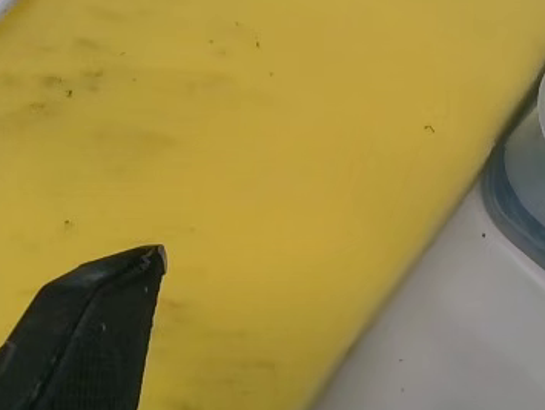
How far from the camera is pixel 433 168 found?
0.193 m

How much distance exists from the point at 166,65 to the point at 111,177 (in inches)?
1.66

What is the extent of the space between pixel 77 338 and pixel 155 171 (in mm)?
115

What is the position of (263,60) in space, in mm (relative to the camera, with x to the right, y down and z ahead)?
(-2, -48, 200)

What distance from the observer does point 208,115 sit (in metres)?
0.190

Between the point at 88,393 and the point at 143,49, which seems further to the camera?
the point at 143,49

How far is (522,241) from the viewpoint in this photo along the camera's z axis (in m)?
0.201

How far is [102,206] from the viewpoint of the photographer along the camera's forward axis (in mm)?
175

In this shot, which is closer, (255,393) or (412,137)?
(255,393)

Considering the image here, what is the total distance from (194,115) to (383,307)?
0.083 metres

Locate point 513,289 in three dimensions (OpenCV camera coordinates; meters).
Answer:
(0.082, 0.029, 0.195)

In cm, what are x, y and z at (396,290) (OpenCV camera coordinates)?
(3.9, 2.7, 18.1)

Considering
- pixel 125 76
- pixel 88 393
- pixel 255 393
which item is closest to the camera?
pixel 88 393

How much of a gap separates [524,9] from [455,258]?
4.15 inches

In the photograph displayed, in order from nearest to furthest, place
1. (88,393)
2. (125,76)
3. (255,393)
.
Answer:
(88,393), (255,393), (125,76)

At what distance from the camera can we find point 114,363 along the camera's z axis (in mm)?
80

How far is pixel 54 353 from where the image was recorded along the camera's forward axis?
6.7 cm

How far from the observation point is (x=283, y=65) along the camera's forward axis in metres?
0.200

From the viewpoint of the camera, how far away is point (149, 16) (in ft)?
0.658

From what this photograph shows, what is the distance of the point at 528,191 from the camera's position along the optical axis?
0.196 m

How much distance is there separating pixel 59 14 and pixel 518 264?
0.174 m

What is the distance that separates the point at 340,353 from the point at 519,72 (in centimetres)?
12.4

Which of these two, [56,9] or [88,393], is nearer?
[88,393]
